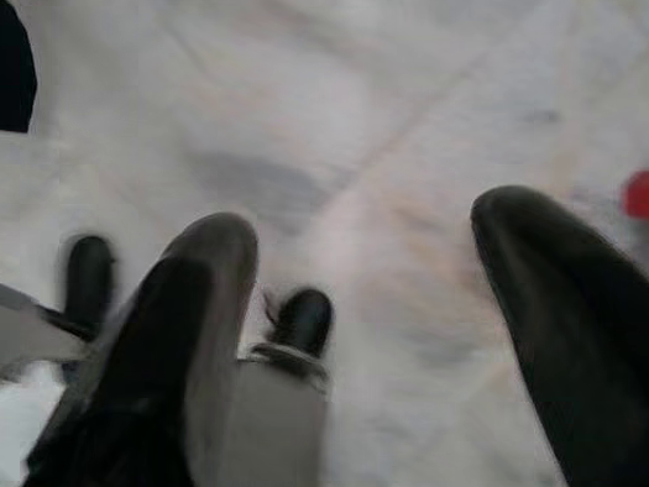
From the camera, how far is pixel [364, 321]? Give it in cm. Answer in a sentence. That's 66.0 centimeters.
At what distance from the camera does the marble floor seen at [309, 76] appear? Give it in cm. Tell me briefly. Somewhere near 62.5 centimeters.
Pixel [402, 349] from the marble floor seen at [309, 76], distance? Give it in cm. Tell me briefly. 37.1 centimeters
Along the viewing direction, how far away is pixel [619, 6]? Give it in cm. Tell me briefly. Looks like 64.1 centimeters.
For this image, is pixel [197, 67] less than 100 centimeters away from the camera? Reply YES or NO. YES.
Please report the distance between the lens and pixel [402, 349]. Give it in cm. Tell me briefly. Approximately 66.2 centimeters.
